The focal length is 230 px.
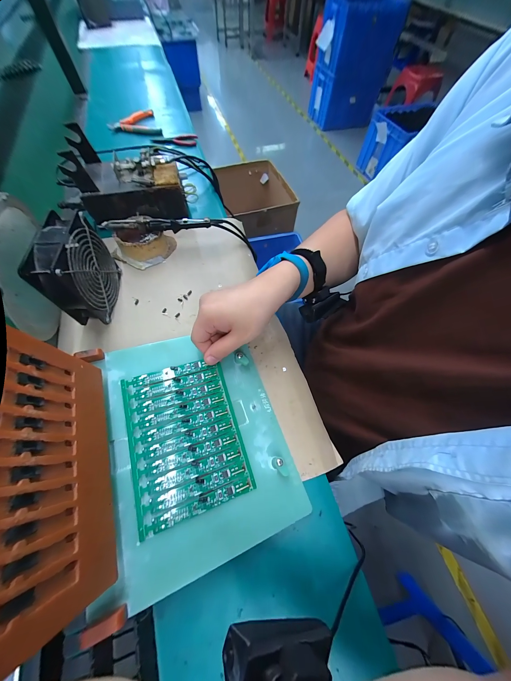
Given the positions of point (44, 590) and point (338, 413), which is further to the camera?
point (338, 413)

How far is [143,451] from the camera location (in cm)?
24.9

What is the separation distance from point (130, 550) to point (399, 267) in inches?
14.87

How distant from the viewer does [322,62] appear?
5.863ft

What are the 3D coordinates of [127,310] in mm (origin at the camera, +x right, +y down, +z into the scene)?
(-214, -51, 378)

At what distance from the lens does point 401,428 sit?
23.5 cm

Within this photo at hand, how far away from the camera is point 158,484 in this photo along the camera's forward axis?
0.780ft

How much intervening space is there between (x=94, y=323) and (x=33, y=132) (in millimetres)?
1262

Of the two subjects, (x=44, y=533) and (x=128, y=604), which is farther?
(x=128, y=604)

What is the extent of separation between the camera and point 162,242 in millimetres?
418

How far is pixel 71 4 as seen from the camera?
4.020 ft

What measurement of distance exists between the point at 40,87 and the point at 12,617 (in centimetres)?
169.0

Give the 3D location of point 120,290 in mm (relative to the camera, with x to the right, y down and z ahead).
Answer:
(-237, -87, 396)

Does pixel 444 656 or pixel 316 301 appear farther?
pixel 444 656

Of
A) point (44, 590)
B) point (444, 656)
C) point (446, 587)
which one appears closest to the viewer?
point (44, 590)

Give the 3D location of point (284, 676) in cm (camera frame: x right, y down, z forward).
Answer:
(1.6, 18.8, 12.6)

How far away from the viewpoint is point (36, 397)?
0.177 m

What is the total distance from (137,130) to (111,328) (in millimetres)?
680

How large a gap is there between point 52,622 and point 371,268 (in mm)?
393

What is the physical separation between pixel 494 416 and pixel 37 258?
1.567 feet

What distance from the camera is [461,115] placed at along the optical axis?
0.192 metres

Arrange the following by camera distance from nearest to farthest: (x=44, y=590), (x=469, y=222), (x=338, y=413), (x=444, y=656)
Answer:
(x=44, y=590), (x=469, y=222), (x=338, y=413), (x=444, y=656)

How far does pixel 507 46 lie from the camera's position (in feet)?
0.555
